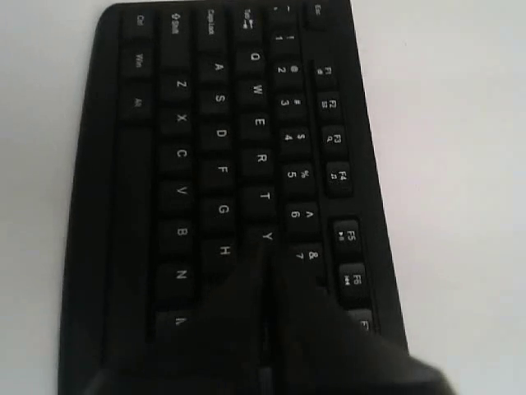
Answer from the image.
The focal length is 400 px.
**Question:** Which direction and how far sideways to align the fingertips with the keyboard seen at column 225, row 141? Tell me briefly.
**Answer:** It's 1.8 cm left.

**Question:** tcp to the keyboard seen at column 225, row 141 along the approach axis, how far
Tell me briefly.
**Answer:** Looks like 8.7 cm.

**Question:** From the hand camera, give the keyboard seen at column 225, row 141's vertical offset from the gripper centerline. Tell me briefly.
**Answer:** Around 2.4 cm up, I think.

